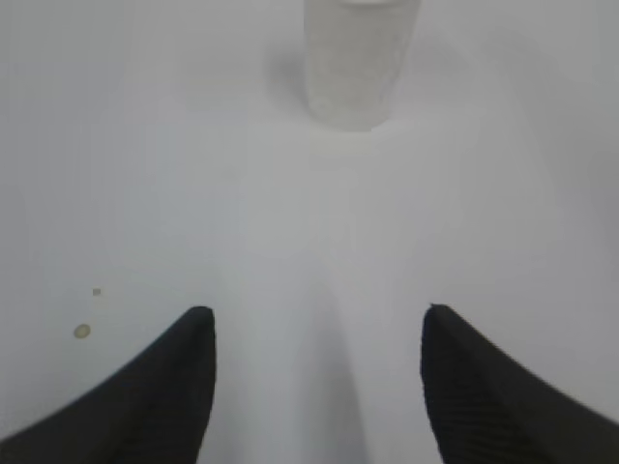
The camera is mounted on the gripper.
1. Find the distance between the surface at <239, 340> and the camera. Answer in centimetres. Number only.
19
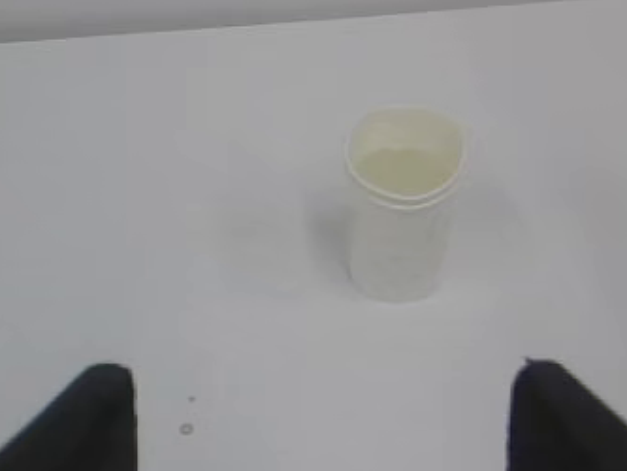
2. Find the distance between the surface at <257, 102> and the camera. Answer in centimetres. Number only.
67
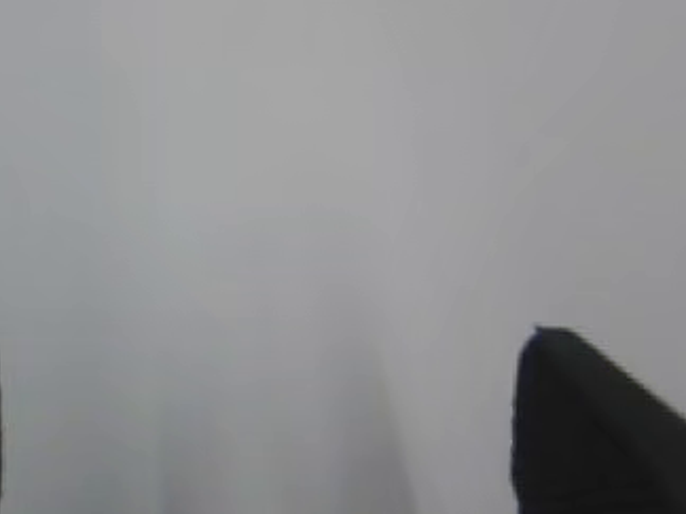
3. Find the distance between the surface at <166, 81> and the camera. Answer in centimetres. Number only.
21
